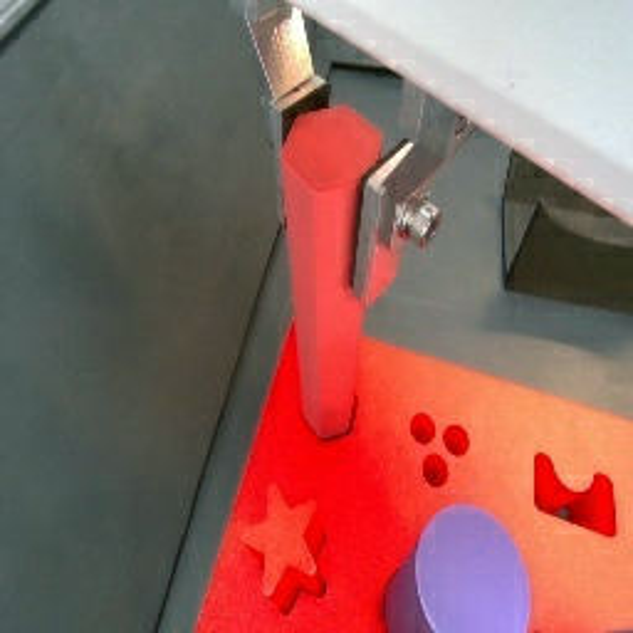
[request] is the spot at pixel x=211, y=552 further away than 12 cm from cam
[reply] yes
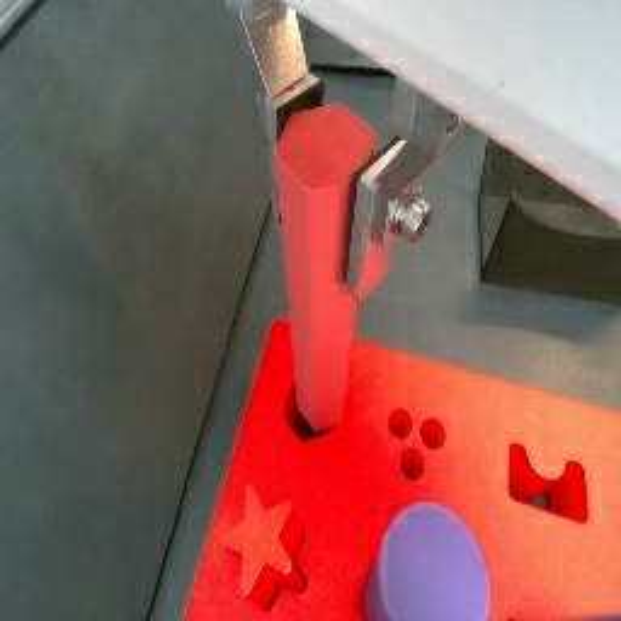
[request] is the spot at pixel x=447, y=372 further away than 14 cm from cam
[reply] yes
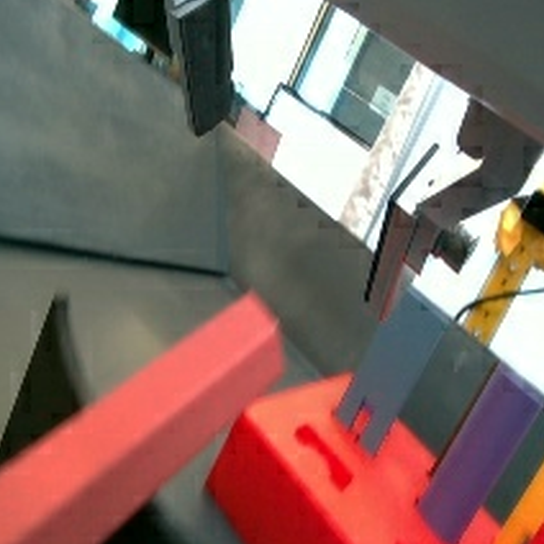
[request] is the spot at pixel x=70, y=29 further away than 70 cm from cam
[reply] no
